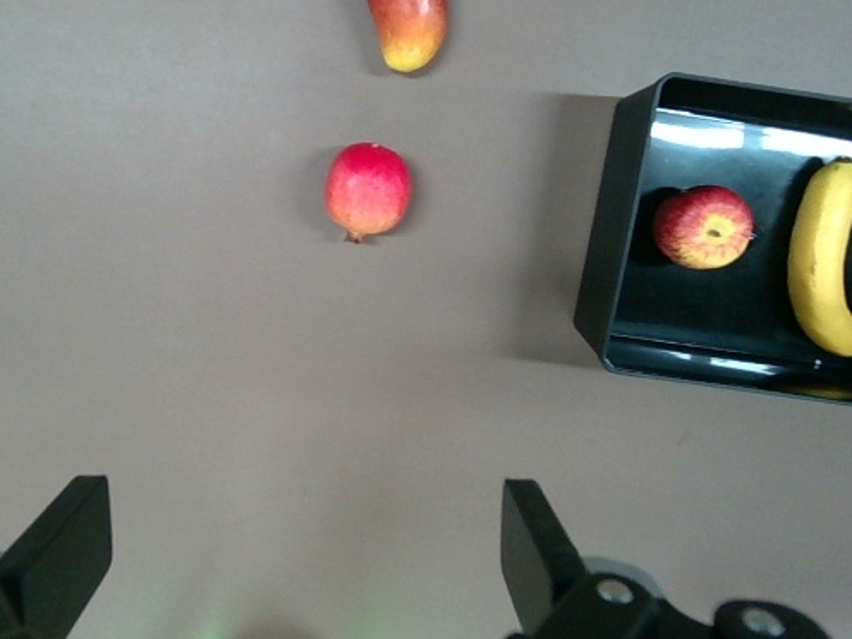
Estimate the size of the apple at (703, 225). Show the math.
Real span ≈ 7.1 cm
Opposite edges: (703, 186), (703, 268)
Apparent span = 268 − 186 = 82 px
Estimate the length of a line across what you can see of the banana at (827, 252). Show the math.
Real span ≈ 17.0 cm
Opposite edges: (814, 175), (845, 356)
Apparent span = √((845 − 814)² + (356 − 175)²) = 184 px
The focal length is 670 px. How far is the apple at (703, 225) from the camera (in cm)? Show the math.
Depth = focal length × real span / apparent span = 670 × 7.1 / 82 = 58.0 cm
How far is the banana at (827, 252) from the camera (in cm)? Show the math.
Depth = focal length × real span / apparent span = 670 × 17.0 / 184 = 61.9 cm
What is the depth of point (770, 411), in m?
0.655
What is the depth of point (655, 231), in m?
0.597
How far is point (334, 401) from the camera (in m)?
0.657
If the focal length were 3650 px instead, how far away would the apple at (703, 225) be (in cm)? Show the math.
Depth = focal length × real span / apparent span = 3650 × 7.1 / 82 = 316.0 cm
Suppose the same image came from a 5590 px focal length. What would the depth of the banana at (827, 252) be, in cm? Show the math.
Depth = focal length × real span / apparent span = 5590 × 17.0 / 184 = 516.5 cm
